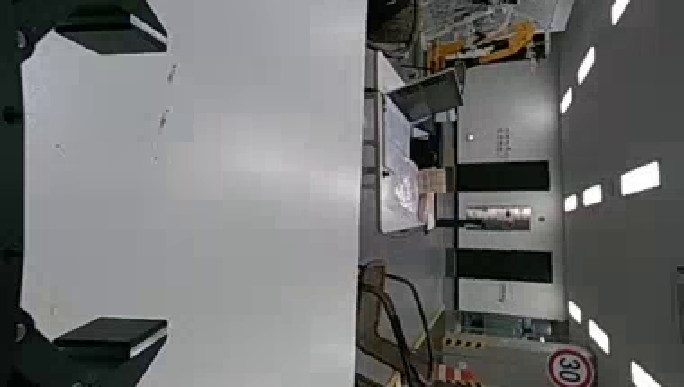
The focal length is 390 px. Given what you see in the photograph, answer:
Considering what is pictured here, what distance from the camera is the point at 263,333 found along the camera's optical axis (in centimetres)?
43.1

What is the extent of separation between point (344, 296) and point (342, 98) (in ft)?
1.084

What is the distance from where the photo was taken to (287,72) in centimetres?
49.3

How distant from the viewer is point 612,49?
542.1cm

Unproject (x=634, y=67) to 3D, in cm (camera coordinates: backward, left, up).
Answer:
(-466.6, -362.1, 156.1)

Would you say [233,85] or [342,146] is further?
[342,146]

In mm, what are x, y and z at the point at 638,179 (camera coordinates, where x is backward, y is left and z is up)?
(-4621, -3602, 175)

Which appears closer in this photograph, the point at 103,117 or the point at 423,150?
the point at 103,117

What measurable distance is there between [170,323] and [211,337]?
0.179 ft

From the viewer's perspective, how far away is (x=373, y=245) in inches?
150.07

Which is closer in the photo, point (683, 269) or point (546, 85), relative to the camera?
point (683, 269)

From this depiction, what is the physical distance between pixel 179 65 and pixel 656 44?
17.663 ft

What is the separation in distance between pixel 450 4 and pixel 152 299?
528.8cm

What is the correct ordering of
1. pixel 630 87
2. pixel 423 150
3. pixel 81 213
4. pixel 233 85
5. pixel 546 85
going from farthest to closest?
pixel 546 85 > pixel 630 87 > pixel 423 150 > pixel 233 85 > pixel 81 213

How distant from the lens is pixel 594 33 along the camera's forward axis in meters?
6.207

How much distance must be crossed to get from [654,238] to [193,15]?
5331 millimetres

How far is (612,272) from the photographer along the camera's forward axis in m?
5.597

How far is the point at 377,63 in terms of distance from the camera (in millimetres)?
1245

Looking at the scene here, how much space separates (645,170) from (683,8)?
173.1 cm

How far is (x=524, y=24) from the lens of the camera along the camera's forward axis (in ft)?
19.094

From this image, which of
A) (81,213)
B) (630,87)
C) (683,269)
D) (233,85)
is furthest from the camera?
(630,87)

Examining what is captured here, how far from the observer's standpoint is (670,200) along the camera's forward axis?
150.76 inches

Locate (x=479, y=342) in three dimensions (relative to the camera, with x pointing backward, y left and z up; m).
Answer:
(-7.474, -2.644, -2.868)
